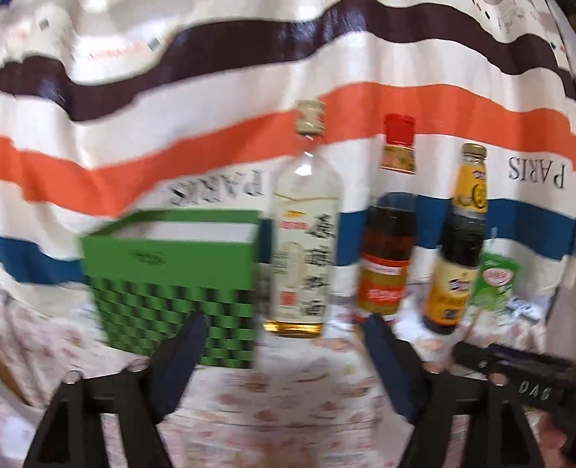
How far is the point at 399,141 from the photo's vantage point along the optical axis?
9.15 inches

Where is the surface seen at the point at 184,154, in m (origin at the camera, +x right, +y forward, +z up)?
(-0.117, 0.259, 0.091)

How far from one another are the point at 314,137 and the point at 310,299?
0.537 ft

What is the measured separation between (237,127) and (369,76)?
0.162 meters

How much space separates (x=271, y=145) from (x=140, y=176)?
0.536 feet

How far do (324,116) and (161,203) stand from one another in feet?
0.757

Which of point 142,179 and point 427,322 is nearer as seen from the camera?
point 142,179

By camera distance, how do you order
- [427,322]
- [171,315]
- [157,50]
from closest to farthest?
[171,315]
[157,50]
[427,322]

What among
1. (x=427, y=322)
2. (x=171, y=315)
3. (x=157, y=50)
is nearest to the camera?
(x=171, y=315)

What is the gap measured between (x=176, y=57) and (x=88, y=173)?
17.0 cm

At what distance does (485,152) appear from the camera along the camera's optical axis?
22.3 centimetres

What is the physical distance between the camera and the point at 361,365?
9.83 inches

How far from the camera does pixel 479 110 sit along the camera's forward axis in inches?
8.83

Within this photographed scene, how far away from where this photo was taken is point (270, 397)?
0.257 metres

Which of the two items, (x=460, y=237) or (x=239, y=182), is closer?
(x=460, y=237)

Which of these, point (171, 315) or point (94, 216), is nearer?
point (171, 315)

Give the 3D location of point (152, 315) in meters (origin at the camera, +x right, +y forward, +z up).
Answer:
(-0.124, 0.198, -0.073)

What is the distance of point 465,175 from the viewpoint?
0.236 meters

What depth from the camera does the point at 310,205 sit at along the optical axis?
0.761 ft

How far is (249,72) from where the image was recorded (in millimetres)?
238

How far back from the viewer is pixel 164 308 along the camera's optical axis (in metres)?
0.196

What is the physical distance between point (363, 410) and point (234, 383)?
183 millimetres

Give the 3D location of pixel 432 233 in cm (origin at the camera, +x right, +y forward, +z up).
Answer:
(17.7, 27.5, 0.2)
